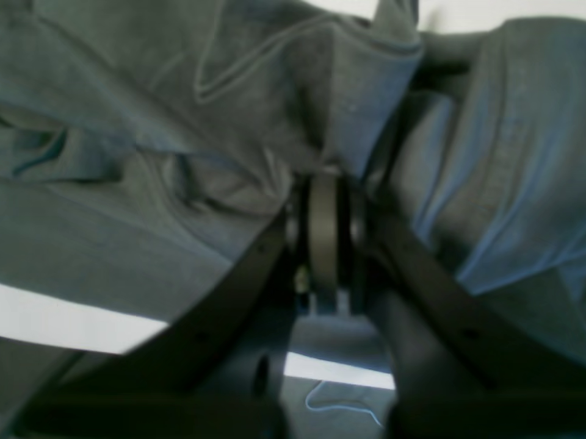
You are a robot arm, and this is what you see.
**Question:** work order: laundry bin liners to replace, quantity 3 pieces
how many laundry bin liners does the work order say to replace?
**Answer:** the work order says to replace 3 pieces.

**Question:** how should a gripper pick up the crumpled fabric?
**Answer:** pinch a raised fold gently and lift slowly so it doesn't snag or slip.

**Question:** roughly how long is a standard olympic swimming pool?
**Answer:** 50 metres

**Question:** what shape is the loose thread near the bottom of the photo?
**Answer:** it's a thin, curvy line that bends around like a hook.

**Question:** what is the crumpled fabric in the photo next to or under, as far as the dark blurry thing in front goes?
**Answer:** under the dark gripper

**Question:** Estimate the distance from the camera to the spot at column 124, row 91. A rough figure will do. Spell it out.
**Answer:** Thirteen centimetres

